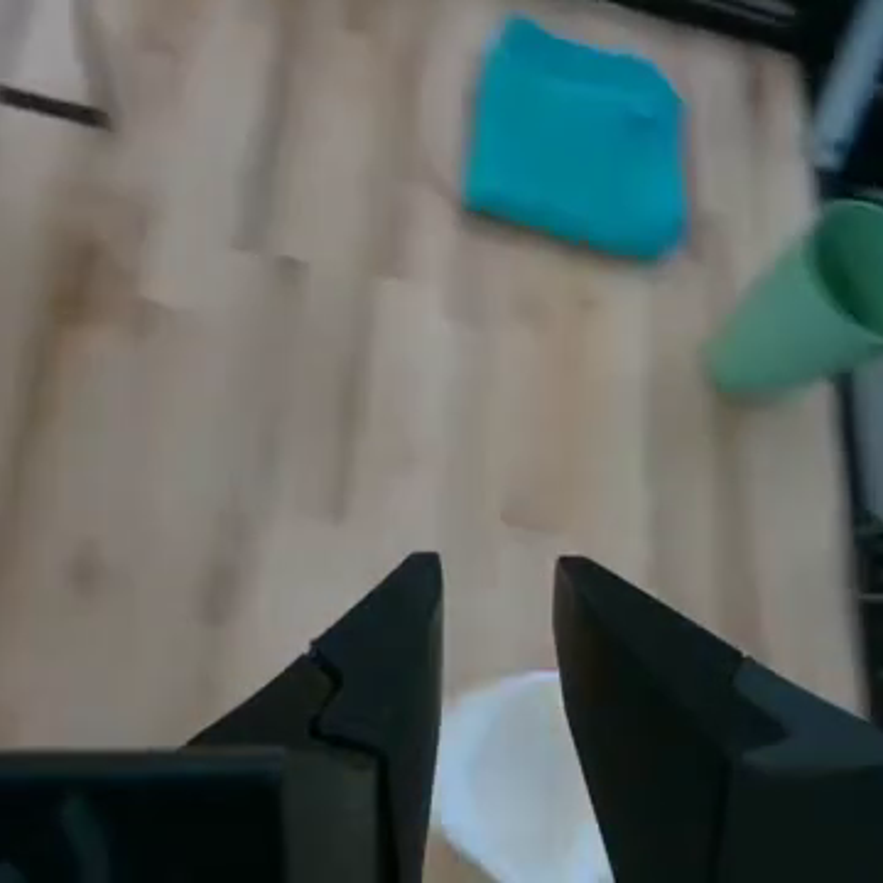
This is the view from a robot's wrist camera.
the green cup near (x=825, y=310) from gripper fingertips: 43.1 cm.
